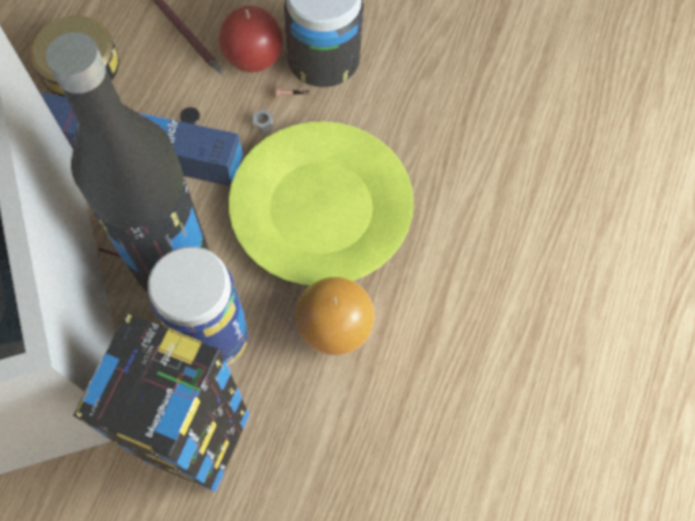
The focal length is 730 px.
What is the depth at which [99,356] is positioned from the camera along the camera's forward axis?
1.890 feet

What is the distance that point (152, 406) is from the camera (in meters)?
0.443

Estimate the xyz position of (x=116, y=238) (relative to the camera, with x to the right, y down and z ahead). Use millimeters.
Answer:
(-184, -18, 576)

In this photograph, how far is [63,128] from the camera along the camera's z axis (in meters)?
0.712

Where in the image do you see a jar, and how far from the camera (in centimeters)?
(198, 300), 54.6 centimeters

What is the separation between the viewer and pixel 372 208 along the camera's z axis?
0.729 m

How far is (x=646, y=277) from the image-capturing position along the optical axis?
0.712 m

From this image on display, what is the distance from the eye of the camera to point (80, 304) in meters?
0.564

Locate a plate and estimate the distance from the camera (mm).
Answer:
[321, 202], 729 mm

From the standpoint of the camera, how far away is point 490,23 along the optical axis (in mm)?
828

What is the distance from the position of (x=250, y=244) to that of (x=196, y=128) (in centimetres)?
12.8

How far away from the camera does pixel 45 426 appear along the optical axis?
53.6 cm

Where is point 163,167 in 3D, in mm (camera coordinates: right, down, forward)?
(-131, -66, 522)

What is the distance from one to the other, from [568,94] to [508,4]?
0.128 meters
